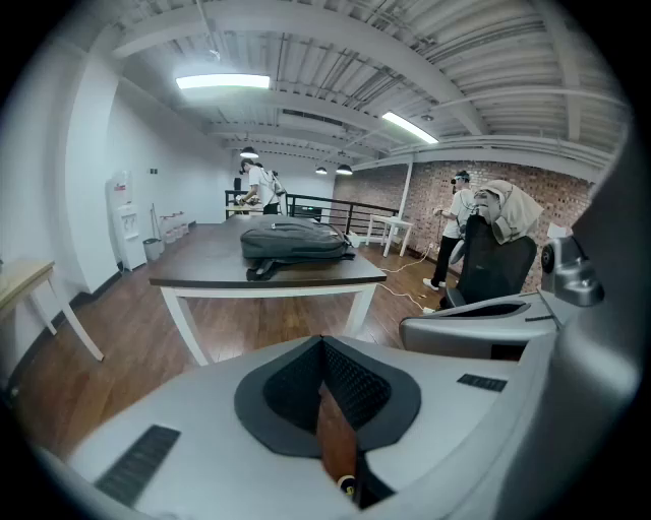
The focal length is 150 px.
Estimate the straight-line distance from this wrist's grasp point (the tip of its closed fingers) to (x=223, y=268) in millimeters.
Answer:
461

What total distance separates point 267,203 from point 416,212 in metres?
3.64

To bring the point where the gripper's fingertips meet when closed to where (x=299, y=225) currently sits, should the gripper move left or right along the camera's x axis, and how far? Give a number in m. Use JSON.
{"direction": "left", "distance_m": 0.091}

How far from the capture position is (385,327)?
1.25 m

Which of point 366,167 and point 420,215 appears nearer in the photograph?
point 420,215

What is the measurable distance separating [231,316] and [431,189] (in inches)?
179.78

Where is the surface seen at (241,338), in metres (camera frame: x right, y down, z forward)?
(-0.583, 0.621, 0.976)

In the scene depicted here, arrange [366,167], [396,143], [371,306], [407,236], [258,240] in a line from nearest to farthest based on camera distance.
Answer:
[258,240] → [371,306] → [407,236] → [396,143] → [366,167]

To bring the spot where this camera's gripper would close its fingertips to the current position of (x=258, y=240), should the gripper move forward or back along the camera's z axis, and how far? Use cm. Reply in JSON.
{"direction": "forward", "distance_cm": 40.9}

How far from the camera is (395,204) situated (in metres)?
4.29

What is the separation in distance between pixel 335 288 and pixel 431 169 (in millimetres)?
4388

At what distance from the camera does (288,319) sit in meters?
1.25

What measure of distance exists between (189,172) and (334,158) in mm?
5479

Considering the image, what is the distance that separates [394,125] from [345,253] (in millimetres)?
4047

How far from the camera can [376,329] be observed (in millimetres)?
1217

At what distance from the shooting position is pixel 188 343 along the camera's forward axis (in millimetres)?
450

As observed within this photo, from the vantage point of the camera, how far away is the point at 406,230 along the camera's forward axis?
3.75 m

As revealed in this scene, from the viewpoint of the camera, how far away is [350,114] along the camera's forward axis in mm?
2513

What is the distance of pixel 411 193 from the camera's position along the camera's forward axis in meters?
3.69

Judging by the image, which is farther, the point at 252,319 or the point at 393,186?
the point at 393,186

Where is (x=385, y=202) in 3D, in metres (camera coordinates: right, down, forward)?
(2.142, -1.752, 4.708)

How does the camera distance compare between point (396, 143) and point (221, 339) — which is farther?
point (396, 143)

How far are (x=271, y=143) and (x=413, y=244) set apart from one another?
6.19 meters

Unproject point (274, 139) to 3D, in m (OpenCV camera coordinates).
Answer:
(-1.718, -4.310, 4.762)

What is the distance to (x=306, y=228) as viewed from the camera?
0.61 metres

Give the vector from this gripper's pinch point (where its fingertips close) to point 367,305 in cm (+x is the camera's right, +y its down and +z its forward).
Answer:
(19.0, 15.8, 50.0)

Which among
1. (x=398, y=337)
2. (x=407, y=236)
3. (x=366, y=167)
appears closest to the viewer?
(x=398, y=337)
